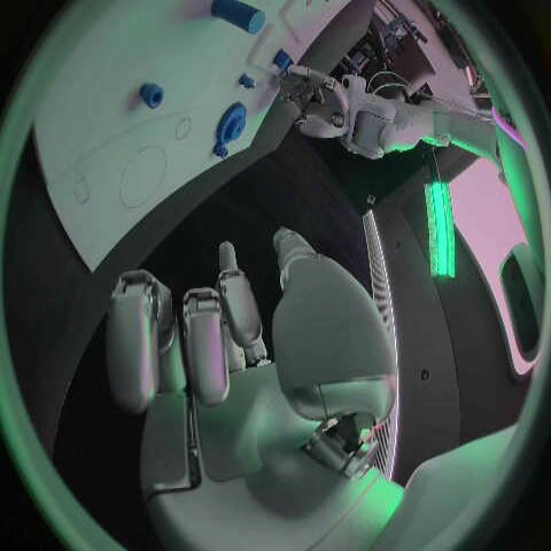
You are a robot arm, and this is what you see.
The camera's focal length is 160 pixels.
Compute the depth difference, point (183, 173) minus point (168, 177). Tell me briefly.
Just about 28mm.
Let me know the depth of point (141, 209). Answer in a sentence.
Point (141, 209) sits about 150mm away.
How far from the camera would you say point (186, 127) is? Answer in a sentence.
It's 134mm away.
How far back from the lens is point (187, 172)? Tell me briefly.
Approximately 201mm.
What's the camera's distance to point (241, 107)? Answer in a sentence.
It's about 181mm away.
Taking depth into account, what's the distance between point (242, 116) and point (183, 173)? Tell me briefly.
Best guess: 119mm.
